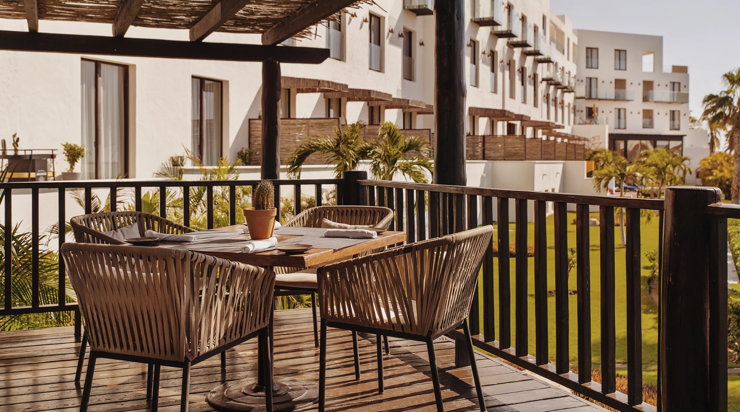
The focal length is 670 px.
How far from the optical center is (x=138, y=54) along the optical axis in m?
5.61

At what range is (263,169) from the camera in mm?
6848

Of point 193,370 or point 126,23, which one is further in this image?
point 126,23

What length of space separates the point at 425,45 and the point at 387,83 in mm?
3541

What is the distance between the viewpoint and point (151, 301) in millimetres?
2463

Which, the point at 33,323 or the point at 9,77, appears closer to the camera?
the point at 33,323

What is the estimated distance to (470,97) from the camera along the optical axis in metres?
26.4

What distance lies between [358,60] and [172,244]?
1666 centimetres

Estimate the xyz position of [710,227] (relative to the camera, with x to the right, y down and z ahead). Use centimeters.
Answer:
(118, 7, 233)

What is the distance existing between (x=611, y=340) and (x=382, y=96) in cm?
1606

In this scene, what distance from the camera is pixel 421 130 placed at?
58.6ft

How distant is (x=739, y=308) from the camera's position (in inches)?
550

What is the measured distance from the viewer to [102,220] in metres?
3.80

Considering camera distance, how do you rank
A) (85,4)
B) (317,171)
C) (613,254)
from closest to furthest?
(613,254) < (85,4) < (317,171)

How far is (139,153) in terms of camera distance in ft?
42.0

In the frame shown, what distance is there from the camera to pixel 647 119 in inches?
2211

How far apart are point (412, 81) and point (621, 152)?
123 ft

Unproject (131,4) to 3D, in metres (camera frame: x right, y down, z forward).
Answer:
(-1.66, -1.41, 4.68)

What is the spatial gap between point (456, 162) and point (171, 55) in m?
2.98

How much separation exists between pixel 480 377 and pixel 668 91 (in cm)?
5907

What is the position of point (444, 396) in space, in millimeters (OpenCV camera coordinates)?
(379, 965, 3395)

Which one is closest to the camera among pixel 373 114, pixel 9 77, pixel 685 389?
pixel 685 389

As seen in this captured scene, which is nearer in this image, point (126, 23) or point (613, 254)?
point (613, 254)
